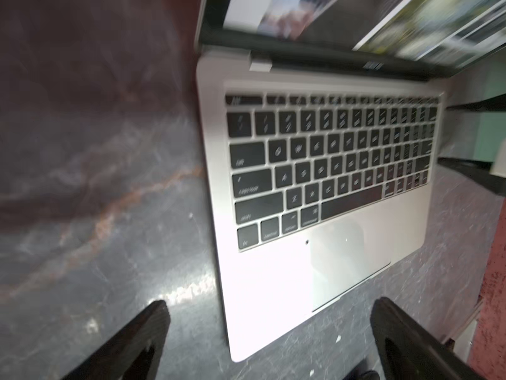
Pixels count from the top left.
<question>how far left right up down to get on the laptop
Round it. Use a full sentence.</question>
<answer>You point straight at the laptop after moving 4 cm to the right and 8 cm up.</answer>
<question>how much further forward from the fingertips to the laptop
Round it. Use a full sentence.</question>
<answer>In the pointing direction, the distance still to close between the jaws and the laptop is 12 cm.</answer>
